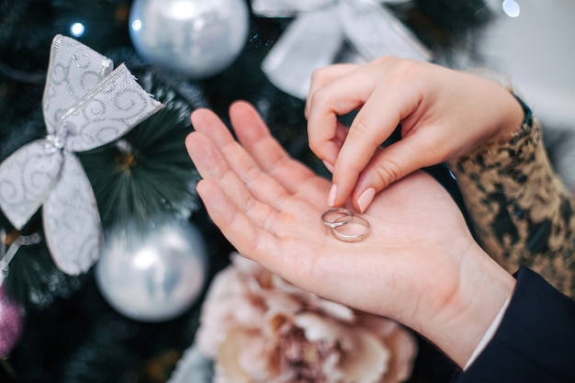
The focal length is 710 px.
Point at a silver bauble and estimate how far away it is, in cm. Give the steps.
Pixel: (152, 271)
Opposite edges: (99, 287), (205, 254)
Size in the image = sqrt((205 - 99)**2 + (287 - 254)**2) = 111 px
Physical size ~ 7.5 cm
Depth = focal length * physical size / size in the image = 710 * 7.5 / 111 = 48.0 cm
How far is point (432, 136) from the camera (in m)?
0.421
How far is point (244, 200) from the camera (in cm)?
43.3
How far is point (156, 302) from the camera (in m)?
0.484
